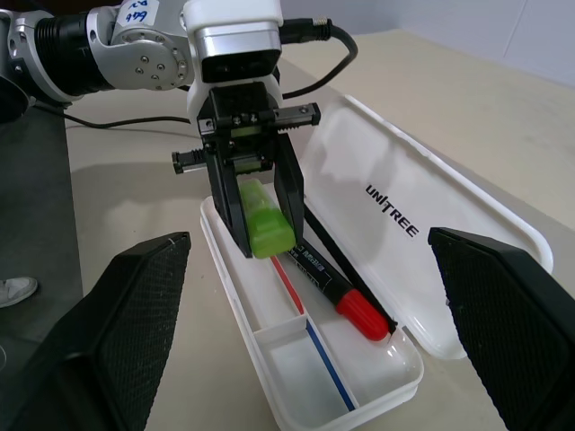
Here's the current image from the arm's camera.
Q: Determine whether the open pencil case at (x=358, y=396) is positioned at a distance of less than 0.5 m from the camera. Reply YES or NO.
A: YES.
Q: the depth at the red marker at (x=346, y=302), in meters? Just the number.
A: 0.224
